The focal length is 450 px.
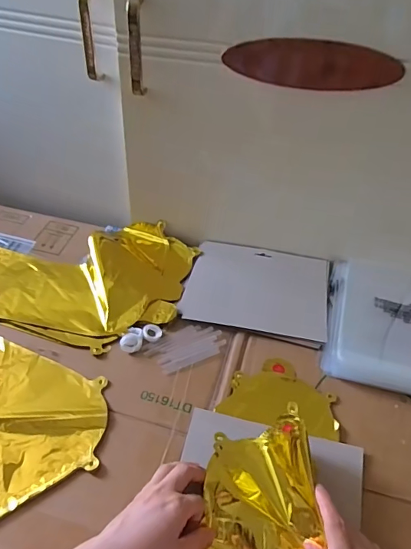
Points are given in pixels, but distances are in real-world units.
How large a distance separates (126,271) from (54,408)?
0.783 feet

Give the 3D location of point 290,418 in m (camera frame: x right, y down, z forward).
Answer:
(0.086, 0.150, 0.448)

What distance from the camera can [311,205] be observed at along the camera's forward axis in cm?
73.4

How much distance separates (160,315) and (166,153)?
1.335 feet

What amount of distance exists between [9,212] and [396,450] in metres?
0.698

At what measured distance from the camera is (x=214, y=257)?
0.706 metres

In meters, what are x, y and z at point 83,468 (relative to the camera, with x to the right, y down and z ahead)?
(-0.132, 0.210, 0.445)

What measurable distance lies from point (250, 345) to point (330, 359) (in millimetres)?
102

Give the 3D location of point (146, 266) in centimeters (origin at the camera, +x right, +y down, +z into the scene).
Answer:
(-9.3, -0.7, 68.1)

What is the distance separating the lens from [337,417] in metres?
0.521

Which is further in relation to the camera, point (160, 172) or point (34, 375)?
point (160, 172)

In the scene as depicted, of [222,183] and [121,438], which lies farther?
[222,183]

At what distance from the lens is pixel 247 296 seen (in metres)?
0.656

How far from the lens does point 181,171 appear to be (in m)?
0.927

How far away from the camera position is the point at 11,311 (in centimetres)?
60.6

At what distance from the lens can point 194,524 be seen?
0.396m

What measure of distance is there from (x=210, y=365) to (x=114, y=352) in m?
0.127

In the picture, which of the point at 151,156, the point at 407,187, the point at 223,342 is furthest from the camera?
the point at 151,156

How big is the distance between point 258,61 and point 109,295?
340 mm

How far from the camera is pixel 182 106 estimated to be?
884mm

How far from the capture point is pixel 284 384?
1.806 feet

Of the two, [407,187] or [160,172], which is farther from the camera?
[160,172]

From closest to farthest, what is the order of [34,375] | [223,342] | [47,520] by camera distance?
[47,520]
[34,375]
[223,342]
